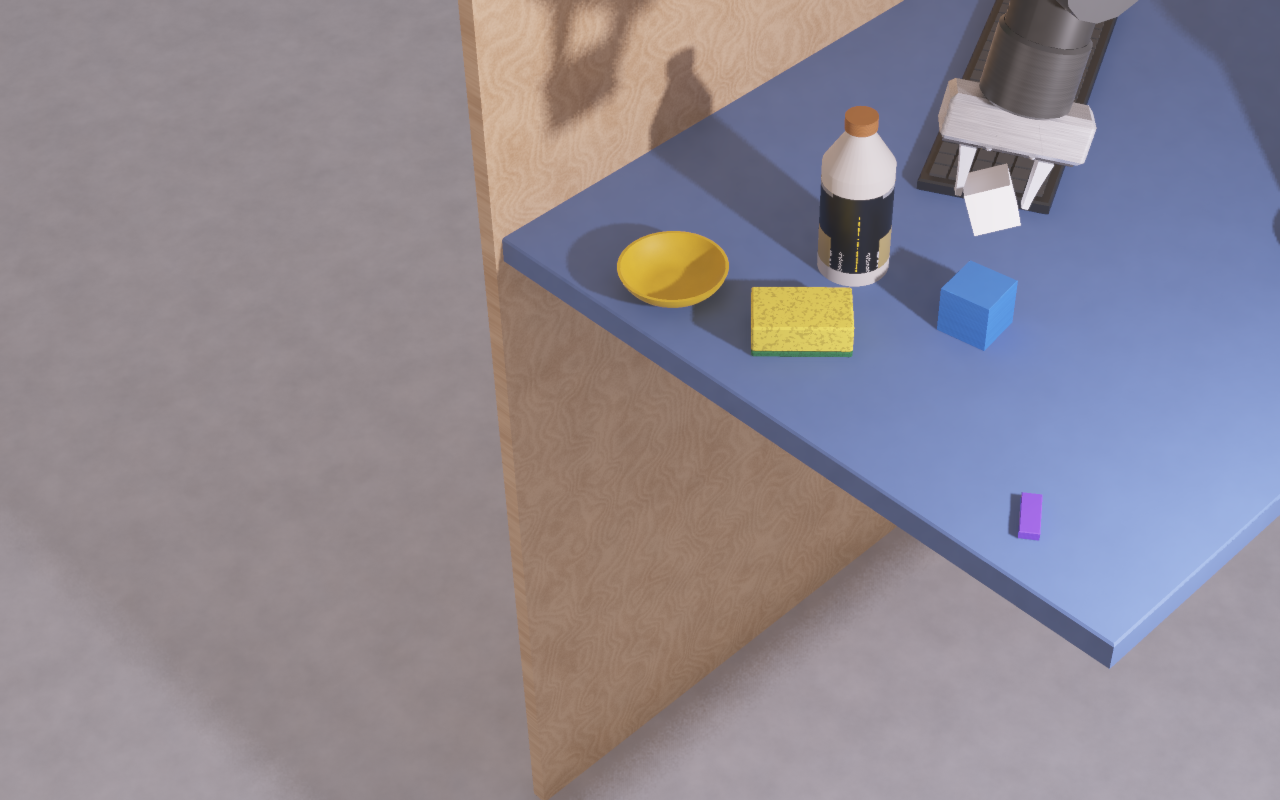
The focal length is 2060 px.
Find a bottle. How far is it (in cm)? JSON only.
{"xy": [856, 203], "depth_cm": 184.7}
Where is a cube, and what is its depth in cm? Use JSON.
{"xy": [977, 305], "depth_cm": 181.5}
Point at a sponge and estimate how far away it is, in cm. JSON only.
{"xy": [802, 322], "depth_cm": 182.4}
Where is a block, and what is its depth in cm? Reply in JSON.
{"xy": [1030, 516], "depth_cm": 168.1}
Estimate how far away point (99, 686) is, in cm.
273.5
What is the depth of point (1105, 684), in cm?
269.9
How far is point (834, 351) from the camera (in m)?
1.84
